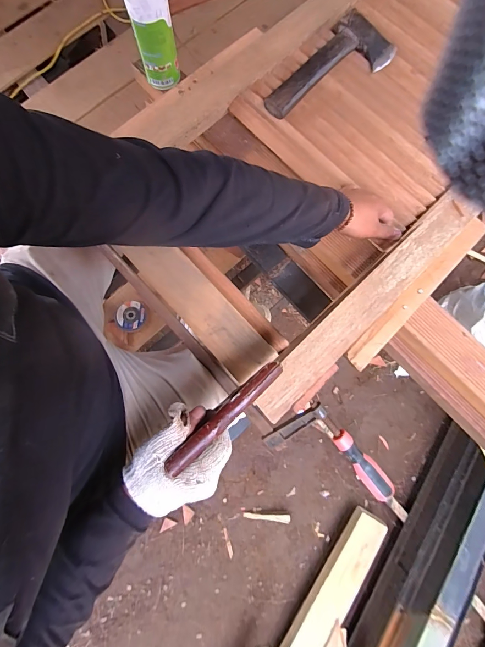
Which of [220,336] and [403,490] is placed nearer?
[220,336]

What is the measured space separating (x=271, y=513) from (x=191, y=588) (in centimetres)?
45.6

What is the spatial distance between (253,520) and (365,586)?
0.510 metres

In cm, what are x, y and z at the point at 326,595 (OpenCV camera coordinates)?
(32.6, 106.0, 151.5)

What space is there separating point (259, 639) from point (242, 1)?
8.166 ft

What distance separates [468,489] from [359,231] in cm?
138.8

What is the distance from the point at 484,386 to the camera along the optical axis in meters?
0.536

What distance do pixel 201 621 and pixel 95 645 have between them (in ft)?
1.472

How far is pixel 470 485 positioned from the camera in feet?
4.609

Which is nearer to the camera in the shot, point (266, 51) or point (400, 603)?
point (266, 51)

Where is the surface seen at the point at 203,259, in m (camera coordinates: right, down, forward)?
(-0.065, -0.108, 0.511)

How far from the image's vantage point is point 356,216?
443 mm

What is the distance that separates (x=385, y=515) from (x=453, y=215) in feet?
4.949

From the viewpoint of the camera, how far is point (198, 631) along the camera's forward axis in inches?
61.20

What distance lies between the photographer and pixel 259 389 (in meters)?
0.376

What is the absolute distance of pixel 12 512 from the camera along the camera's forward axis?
0.695 feet

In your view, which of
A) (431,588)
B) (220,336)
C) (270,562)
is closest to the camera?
(220,336)

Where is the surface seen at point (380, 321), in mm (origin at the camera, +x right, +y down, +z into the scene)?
(211, -10, 519)

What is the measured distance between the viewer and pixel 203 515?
159.1cm

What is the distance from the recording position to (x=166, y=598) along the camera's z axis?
61.79 inches

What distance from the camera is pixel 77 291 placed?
518mm

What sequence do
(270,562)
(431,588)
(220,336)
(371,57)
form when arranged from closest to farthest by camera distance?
(220,336) < (371,57) < (431,588) < (270,562)

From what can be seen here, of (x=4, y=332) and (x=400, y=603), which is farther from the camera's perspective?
(x=400, y=603)
